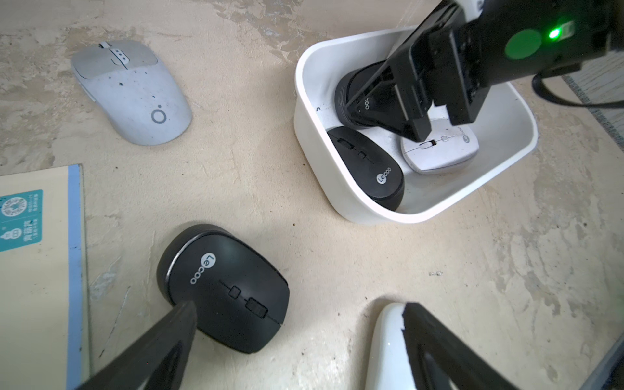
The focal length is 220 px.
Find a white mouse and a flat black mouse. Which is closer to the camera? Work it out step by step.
White mouse: at (442, 151), depth ~ 23.3 cm
Flat black mouse: at (368, 172), depth ~ 19.5 cm
Compare the depths: 19.5 < 23.3
Closer to the camera: flat black mouse
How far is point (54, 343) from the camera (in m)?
0.133
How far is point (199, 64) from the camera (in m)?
0.233
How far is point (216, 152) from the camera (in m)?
0.203
